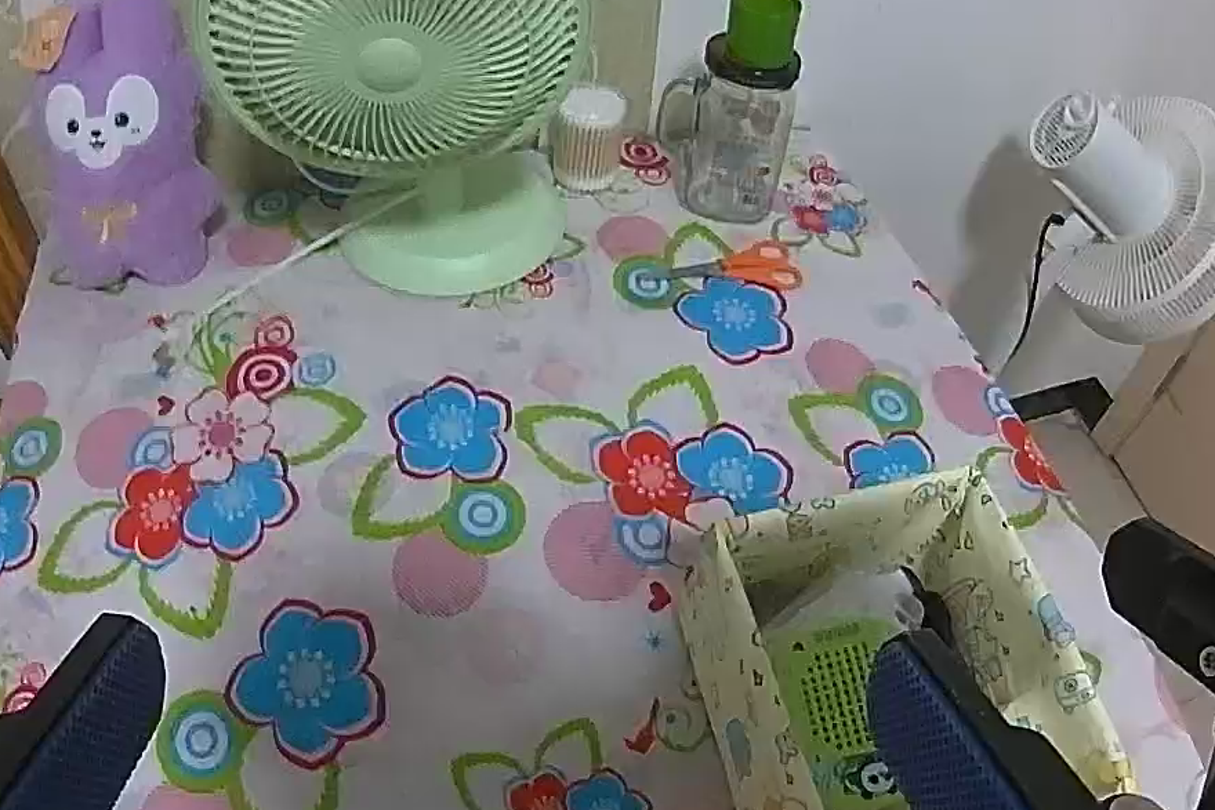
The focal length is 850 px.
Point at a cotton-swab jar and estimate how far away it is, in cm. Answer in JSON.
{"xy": [588, 135], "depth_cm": 65.0}
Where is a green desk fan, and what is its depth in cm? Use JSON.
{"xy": [392, 39], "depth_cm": 40.6}
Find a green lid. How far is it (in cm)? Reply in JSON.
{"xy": [764, 26], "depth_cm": 54.0}
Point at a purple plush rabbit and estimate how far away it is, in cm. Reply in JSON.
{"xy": [123, 142], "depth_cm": 54.2}
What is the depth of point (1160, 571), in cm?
11.3
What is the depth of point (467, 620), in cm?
44.5
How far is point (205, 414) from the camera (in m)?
0.537
